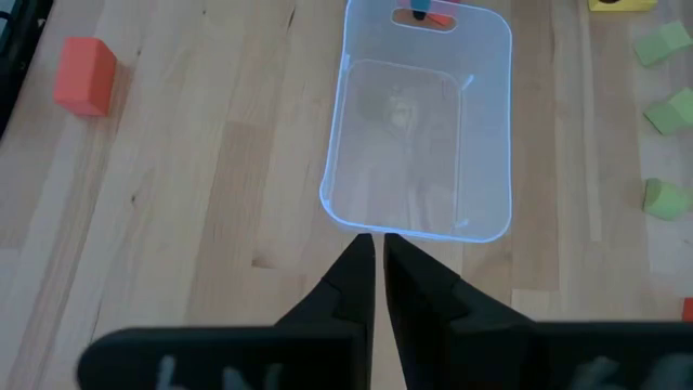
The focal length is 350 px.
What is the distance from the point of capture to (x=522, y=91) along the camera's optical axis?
0.374m

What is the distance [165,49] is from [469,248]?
354mm

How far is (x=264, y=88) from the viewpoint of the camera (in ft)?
1.136

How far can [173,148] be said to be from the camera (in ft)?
1.064

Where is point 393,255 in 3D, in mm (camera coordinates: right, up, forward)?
(13, -15, 91)

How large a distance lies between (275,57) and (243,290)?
22.7 centimetres

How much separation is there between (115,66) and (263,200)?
194 millimetres

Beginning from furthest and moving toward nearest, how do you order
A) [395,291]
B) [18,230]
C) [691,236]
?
1. [691,236]
2. [18,230]
3. [395,291]

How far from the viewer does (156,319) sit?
29.0 cm

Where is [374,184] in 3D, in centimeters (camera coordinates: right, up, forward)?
(2.7, 1.1, 33.5)

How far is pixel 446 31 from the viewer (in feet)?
1.044

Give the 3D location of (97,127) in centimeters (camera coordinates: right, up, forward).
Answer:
(-22.8, 6.4, 32.2)

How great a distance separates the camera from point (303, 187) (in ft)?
1.074

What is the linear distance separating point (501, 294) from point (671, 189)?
208 millimetres

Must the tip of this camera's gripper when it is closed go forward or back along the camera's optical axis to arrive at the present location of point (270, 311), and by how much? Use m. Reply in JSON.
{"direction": "forward", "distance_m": 0.191}

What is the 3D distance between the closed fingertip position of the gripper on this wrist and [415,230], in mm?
227

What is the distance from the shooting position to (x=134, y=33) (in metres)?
0.347

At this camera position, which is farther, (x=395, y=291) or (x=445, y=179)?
(x=445, y=179)

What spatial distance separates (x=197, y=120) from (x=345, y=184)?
153mm

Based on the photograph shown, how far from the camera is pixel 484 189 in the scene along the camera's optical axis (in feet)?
0.982

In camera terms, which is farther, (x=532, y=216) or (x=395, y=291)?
(x=532, y=216)

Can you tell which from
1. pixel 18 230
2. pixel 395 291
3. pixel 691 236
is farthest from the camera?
pixel 691 236

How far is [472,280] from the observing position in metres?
0.324

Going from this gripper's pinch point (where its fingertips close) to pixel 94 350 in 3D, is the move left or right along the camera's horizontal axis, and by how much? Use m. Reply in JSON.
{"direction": "left", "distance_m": 0.036}

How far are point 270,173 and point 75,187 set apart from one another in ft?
0.559

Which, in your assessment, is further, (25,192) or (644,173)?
(644,173)

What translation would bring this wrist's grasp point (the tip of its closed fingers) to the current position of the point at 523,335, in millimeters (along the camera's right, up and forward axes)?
(9, 3, -71)
